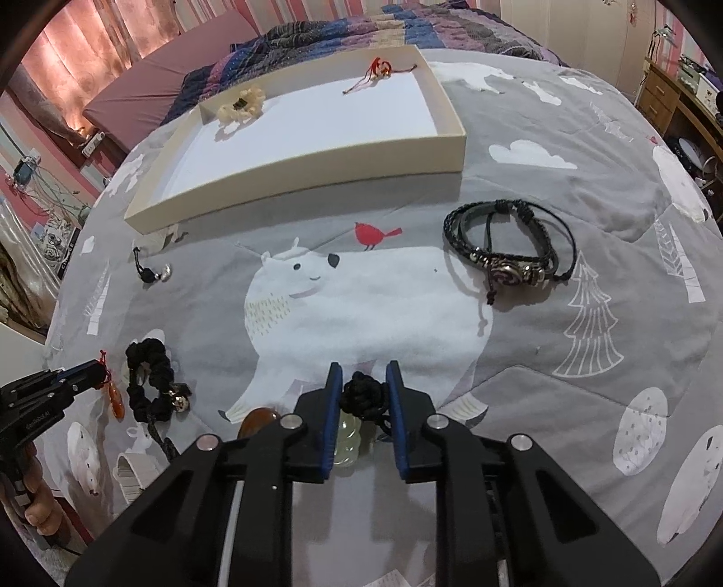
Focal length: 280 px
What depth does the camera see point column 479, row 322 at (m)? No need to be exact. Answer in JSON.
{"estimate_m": 0.14}
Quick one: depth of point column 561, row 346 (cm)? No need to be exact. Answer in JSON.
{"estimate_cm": 12}
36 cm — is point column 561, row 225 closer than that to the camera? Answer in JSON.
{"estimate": true}
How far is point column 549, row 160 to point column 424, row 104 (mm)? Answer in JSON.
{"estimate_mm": 131}
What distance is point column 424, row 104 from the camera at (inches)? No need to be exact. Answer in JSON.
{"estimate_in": 9}
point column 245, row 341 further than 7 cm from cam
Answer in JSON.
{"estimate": true}
